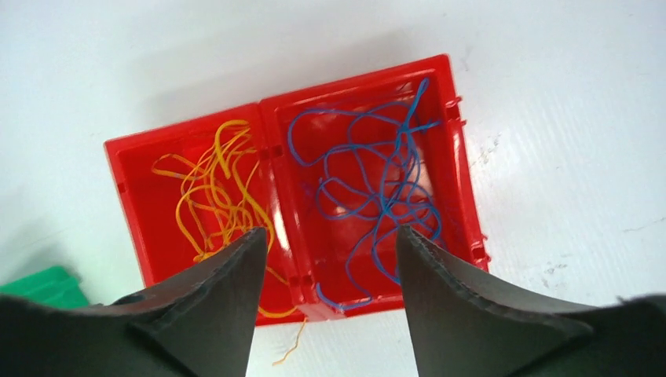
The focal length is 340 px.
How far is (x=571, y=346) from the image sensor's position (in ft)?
0.147

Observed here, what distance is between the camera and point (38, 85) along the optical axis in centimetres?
33.4

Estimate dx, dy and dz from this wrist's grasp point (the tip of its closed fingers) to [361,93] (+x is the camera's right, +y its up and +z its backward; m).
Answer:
(0.019, 0.081, -0.067)

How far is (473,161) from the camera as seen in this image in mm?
279

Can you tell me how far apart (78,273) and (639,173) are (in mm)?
528

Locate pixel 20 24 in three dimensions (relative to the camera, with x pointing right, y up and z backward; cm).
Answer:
(-30.5, 16.2, -32.8)

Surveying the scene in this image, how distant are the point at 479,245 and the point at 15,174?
45.3 centimetres

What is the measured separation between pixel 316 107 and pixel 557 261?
234mm

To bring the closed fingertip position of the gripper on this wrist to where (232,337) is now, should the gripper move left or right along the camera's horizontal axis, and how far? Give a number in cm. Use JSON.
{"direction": "left", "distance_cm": 2.8}

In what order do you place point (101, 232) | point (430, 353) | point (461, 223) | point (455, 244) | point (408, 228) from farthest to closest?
point (101, 232)
point (455, 244)
point (461, 223)
point (408, 228)
point (430, 353)

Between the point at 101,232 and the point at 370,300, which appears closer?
the point at 370,300

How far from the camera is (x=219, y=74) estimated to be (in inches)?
11.92

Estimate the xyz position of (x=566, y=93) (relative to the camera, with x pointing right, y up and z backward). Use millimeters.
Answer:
(180, 76, -261)

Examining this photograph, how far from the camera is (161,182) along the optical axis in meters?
0.274

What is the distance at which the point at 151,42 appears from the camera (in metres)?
0.309

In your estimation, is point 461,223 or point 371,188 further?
point 371,188

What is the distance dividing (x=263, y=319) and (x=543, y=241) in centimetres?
24.0

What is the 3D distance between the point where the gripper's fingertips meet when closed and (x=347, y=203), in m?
0.147

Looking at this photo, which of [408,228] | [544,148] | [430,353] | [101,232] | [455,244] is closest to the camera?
[430,353]

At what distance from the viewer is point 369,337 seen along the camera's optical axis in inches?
12.42

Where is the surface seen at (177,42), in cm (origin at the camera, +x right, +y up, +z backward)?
(-14.2, 13.5, -30.5)

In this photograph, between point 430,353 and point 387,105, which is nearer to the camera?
point 430,353

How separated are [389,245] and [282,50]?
19.2 centimetres

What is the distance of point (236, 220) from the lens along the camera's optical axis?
30.8 centimetres

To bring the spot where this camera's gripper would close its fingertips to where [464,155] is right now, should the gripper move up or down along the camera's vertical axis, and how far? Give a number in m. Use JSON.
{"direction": "up", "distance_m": 0.040}

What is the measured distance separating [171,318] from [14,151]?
0.422 m

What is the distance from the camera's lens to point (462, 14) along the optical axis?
0.265 m
